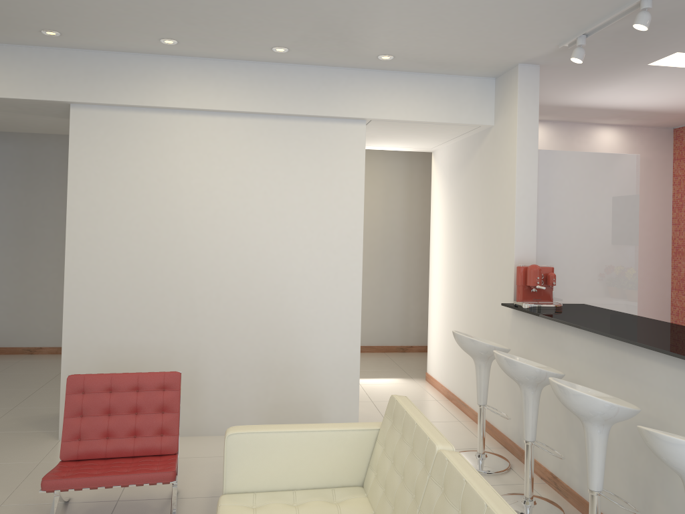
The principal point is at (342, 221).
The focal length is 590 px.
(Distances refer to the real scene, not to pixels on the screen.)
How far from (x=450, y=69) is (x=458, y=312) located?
2477 mm

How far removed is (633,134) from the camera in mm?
7430

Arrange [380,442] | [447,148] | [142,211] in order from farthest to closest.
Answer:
[447,148] → [142,211] → [380,442]

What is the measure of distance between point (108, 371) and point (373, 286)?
4.56m

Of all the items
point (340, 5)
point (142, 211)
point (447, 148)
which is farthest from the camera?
point (447, 148)

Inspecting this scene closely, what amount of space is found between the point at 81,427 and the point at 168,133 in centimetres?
244

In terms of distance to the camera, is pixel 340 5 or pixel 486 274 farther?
pixel 486 274

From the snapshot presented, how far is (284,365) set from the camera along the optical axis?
513cm

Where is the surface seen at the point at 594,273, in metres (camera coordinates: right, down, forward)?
(2.20, 0.45, 5.17)

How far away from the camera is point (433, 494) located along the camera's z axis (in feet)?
7.29

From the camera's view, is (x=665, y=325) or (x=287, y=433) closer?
(x=287, y=433)

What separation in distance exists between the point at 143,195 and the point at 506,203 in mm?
3075

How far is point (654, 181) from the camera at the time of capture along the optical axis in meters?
7.46

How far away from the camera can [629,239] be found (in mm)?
5231

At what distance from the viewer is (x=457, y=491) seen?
205 cm

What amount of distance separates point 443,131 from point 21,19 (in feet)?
12.0

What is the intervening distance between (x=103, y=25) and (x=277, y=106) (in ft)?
4.88

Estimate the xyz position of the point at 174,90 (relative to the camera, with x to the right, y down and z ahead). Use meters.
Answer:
(-1.40, -1.10, 4.94)

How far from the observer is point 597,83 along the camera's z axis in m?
5.47

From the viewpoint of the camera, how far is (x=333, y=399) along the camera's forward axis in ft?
17.0

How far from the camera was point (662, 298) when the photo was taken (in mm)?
7457

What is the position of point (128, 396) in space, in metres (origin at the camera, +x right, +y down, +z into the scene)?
(-1.36, 1.11, 3.76)

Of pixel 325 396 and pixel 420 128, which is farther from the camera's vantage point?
pixel 420 128
